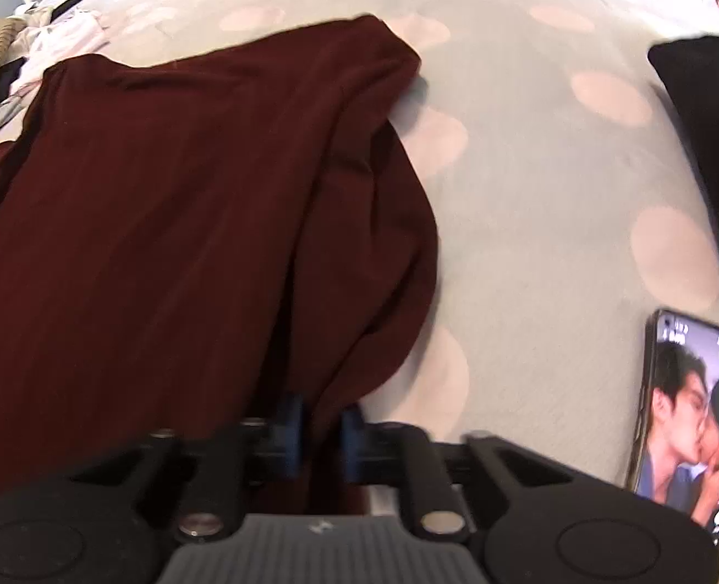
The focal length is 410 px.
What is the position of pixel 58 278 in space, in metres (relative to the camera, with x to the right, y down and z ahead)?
(-0.177, -0.010, 0.196)

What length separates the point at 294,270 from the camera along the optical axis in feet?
0.546

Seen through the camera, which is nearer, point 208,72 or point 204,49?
point 208,72

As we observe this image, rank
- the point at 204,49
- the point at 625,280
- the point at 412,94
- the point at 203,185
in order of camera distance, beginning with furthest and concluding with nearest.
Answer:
the point at 204,49
the point at 412,94
the point at 203,185
the point at 625,280

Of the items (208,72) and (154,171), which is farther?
(208,72)

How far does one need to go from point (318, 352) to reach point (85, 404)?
111 mm

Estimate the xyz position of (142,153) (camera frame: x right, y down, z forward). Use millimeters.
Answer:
(-145, -96, 241)

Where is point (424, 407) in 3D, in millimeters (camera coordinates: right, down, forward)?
(27, 47, 163)

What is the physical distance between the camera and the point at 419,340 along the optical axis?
6.59 inches

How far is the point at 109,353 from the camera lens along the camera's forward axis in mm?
161

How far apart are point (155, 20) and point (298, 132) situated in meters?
0.407

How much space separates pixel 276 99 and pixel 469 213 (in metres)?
0.145

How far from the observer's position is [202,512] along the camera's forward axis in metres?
0.055

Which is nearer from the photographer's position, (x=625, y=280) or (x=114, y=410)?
(x=114, y=410)

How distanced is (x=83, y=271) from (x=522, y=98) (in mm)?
301

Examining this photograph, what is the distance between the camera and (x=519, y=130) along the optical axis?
23.6 centimetres

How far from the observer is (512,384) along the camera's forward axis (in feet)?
0.540

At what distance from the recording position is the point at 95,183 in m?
0.234

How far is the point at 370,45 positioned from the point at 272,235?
6.00 inches

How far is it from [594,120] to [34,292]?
39.0cm

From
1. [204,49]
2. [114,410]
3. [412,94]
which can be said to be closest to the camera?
[114,410]

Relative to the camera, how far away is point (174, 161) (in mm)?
231

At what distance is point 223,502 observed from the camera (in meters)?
0.058
